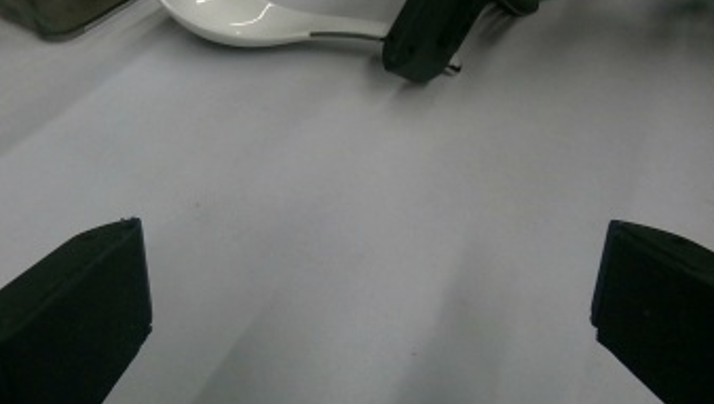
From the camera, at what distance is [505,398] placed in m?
0.127

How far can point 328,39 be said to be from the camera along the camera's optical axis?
0.212m

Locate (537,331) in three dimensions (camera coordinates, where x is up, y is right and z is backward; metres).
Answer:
(-0.039, 0.054, -0.140)

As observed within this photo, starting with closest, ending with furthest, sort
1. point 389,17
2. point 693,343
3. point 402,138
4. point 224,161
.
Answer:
1. point 693,343
2. point 224,161
3. point 402,138
4. point 389,17

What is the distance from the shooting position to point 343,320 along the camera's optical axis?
133 millimetres

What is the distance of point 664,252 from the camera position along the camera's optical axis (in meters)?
0.071

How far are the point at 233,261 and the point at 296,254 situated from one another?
0.064 feet

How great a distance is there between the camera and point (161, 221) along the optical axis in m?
0.142

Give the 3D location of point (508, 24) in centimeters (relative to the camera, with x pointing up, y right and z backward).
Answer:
(9.2, 7.8, -24.3)

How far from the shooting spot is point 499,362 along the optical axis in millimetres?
133

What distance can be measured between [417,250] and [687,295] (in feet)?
0.290

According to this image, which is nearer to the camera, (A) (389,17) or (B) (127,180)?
(B) (127,180)

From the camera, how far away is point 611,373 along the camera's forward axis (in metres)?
0.136

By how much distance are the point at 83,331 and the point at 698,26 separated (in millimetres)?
333

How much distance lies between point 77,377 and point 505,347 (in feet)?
0.366

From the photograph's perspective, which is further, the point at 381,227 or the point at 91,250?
the point at 381,227

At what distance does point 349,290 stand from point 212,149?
7.2 cm

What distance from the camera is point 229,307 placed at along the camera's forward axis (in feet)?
0.424

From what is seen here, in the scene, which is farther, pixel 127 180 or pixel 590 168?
pixel 590 168

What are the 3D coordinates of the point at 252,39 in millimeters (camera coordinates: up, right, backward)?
(67, -44, -188)

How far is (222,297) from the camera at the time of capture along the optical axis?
0.131m

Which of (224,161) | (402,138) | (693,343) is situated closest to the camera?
(693,343)

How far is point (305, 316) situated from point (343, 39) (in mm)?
136
